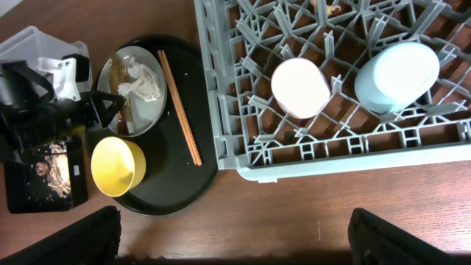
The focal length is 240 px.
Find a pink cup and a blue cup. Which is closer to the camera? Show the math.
Pink cup: at (299, 87), depth: about 27.6 cm
Blue cup: at (398, 75), depth: about 23.9 cm
Depths: 23.9 < 27.6
Closer: blue cup
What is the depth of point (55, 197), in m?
0.616
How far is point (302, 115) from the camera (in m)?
0.324
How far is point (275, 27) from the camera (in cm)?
38.6
